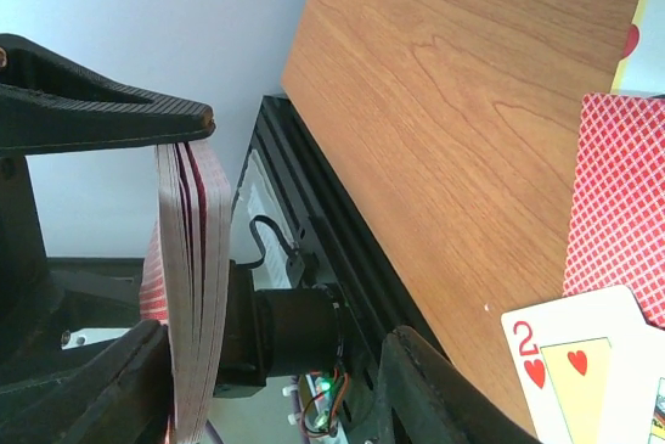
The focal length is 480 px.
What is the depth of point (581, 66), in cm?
19.9
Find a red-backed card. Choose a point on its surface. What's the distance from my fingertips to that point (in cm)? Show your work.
Where the fingertips would meet: at (281, 350), depth ~ 9.5 cm
Red-backed card: at (618, 213), depth ~ 17.1 cm
Ahead = object depth - fingertip depth = 17.1 - 9.5 = 7.6 cm
Right of the fingertips ~ 12.3 cm
Down from the fingertips ~ -2.2 cm
Straight-line distance = sqrt(ahead**2 + right**2 + down**2) = sqrt(7.6**2 + 12.3**2 + (-2.2)**2) = 14.6 cm
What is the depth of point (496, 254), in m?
0.233
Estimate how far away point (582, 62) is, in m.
0.199
